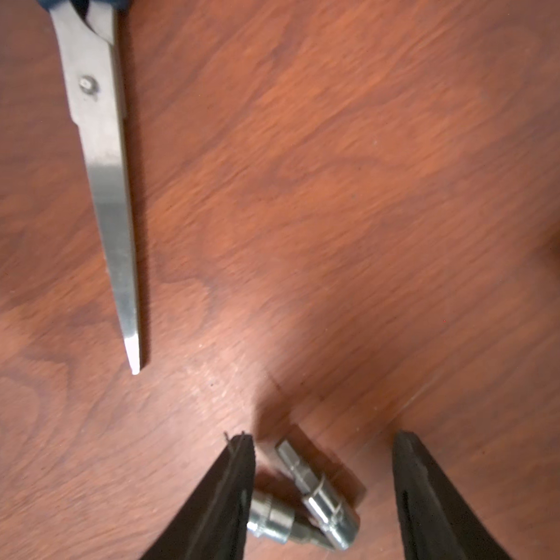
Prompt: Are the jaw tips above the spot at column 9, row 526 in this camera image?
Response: Yes.

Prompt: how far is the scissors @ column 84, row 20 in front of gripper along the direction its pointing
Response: Roughly 4.4 centimeters ahead of the tips.

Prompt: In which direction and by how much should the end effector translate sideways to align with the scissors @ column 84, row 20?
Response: For the scissors @ column 84, row 20: 6.8 centimeters left.

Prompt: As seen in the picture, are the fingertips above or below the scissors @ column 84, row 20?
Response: In the picture, the fingertips are below the scissors @ column 84, row 20.

